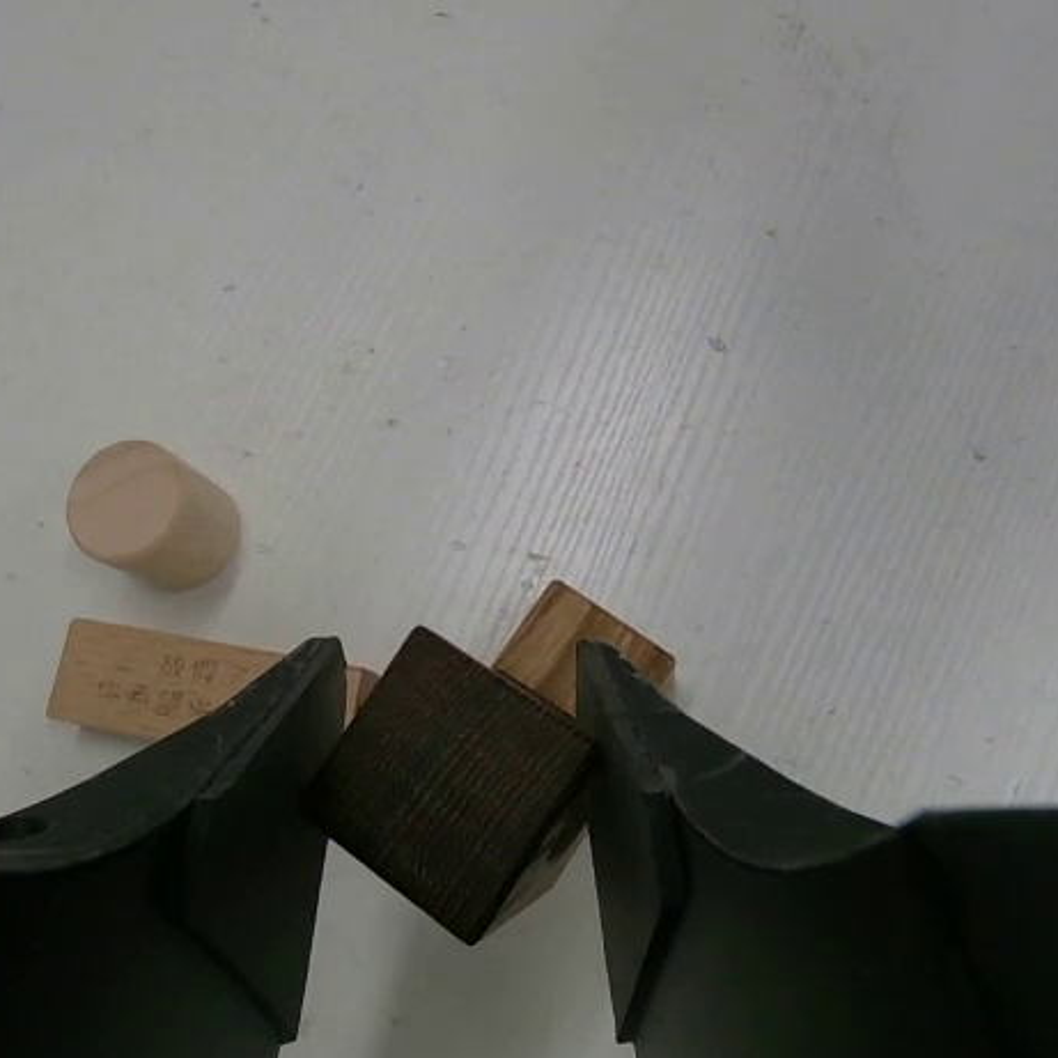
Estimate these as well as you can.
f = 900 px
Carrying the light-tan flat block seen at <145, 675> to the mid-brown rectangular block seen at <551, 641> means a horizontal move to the right in the frame.
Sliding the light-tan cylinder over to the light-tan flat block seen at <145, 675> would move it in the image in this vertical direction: down.
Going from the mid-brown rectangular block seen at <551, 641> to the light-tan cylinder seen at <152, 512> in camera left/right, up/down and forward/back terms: 0.087 metres left, 0.026 metres up and 0.022 metres forward.
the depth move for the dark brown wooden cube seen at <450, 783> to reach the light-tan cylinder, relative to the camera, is farther
